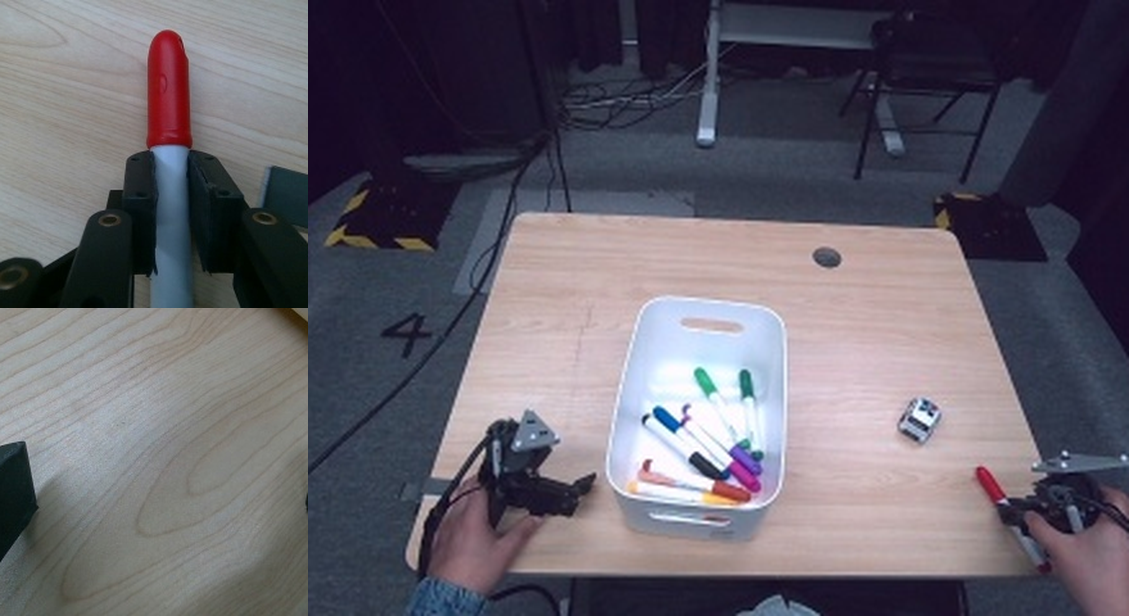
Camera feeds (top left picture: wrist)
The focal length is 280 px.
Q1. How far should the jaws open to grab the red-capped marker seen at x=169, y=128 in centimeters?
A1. 1.3

